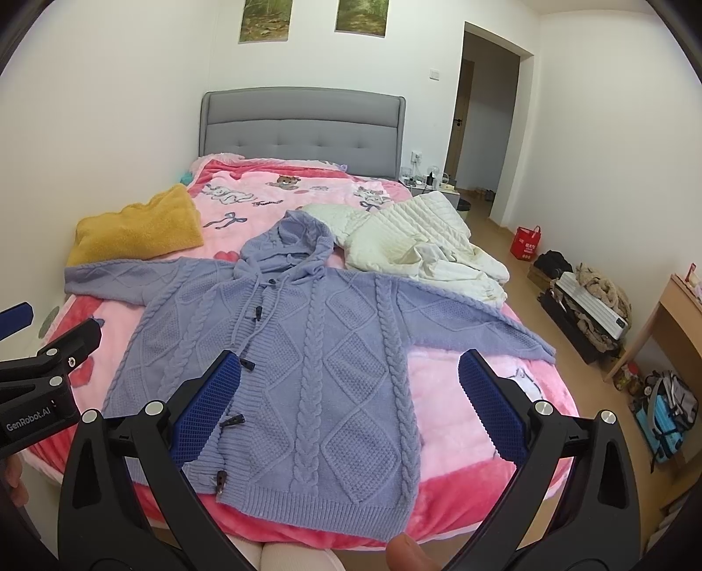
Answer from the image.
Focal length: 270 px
The segment joining the point at column 448, row 463 and the red bag near column 526, row 239 has a length of 2.2 m.
The estimated distance from the point at column 317, row 62 to the point at column 333, row 111 is 0.5 m.
The photo places the point at column 333, row 111 at a depth of 1.7 m.
The real-world distance between the point at column 188, row 330 and the point at column 546, row 203 is approximately 2.6 m.
